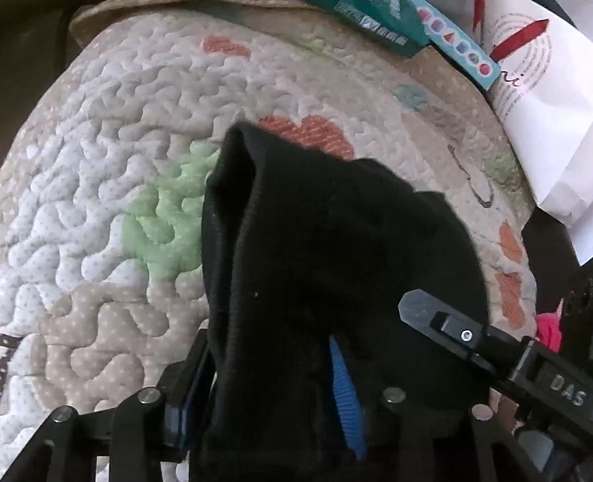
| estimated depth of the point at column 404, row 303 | 6 in. |
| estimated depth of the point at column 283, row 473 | 3 in. |
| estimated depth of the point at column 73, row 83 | 6 in. |
